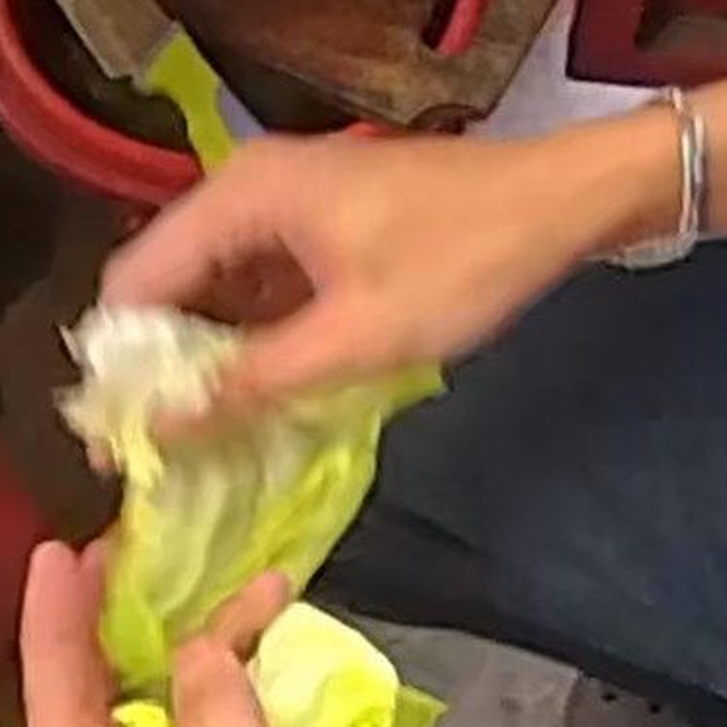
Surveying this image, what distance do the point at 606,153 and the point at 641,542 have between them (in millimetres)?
211

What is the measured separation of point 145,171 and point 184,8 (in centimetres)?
7.7

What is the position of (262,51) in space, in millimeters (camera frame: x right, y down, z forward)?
(-45, -141, 694)

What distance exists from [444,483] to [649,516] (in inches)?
3.23

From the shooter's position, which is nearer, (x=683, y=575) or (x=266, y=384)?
(x=266, y=384)

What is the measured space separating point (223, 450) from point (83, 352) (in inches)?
2.43

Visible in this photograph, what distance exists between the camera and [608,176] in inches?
16.63

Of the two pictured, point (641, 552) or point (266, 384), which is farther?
point (641, 552)

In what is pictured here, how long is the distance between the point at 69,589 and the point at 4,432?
0.477 m

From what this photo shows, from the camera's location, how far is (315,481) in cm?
44.8

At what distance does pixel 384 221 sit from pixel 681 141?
0.085 metres

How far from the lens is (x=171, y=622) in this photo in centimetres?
44.1

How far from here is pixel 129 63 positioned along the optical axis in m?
0.692

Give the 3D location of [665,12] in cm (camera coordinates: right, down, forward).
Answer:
(17.4, -20.2, 89.0)

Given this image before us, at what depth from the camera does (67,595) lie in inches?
16.48

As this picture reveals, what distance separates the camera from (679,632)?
0.610 meters

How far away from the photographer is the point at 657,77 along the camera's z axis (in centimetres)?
92.7

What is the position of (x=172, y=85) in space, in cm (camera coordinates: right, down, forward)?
(-8.5, -12.5, 68.8)

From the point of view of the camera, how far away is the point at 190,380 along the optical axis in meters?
0.418

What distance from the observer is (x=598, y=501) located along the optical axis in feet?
1.952
